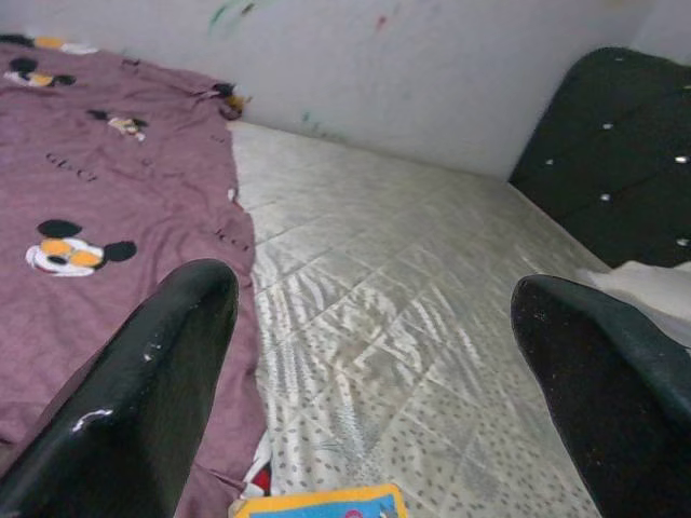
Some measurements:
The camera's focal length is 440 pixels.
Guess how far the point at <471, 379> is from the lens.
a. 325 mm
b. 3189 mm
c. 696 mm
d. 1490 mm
c.
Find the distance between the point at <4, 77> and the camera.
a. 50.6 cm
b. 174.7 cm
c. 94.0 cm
c.
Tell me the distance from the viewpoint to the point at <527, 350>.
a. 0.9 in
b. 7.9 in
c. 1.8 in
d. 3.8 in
d.
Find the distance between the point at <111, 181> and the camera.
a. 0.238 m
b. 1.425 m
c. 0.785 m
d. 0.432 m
c.
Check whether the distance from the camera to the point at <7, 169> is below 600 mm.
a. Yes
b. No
b.
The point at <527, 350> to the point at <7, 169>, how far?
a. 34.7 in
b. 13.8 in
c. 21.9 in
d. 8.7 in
a.
